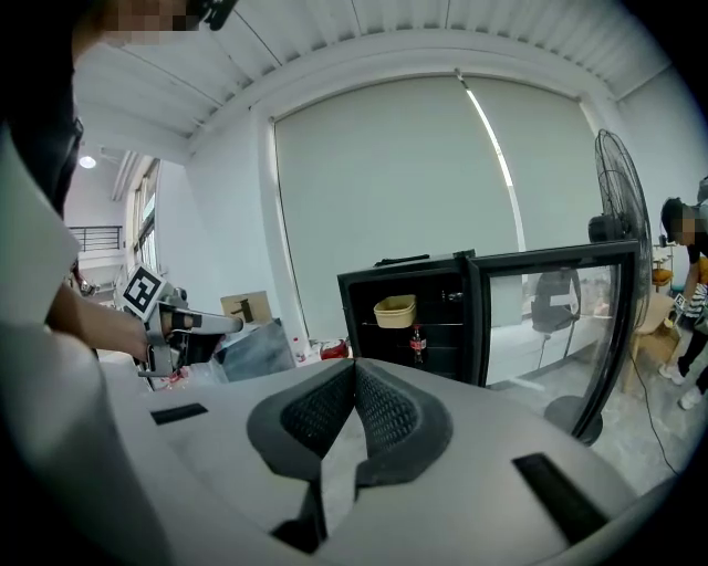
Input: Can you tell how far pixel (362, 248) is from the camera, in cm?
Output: Around 116.7 centimetres.
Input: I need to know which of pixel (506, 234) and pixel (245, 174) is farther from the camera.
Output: Pixel (245, 174), it's more distant.
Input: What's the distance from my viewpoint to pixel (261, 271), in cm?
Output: Pixel (261, 271) sits about 113.0 centimetres away.
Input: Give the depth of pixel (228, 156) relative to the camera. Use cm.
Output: About 109.7 centimetres from the camera.
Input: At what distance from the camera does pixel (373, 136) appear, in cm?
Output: 102.3 centimetres or so.
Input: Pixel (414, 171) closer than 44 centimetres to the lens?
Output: nope
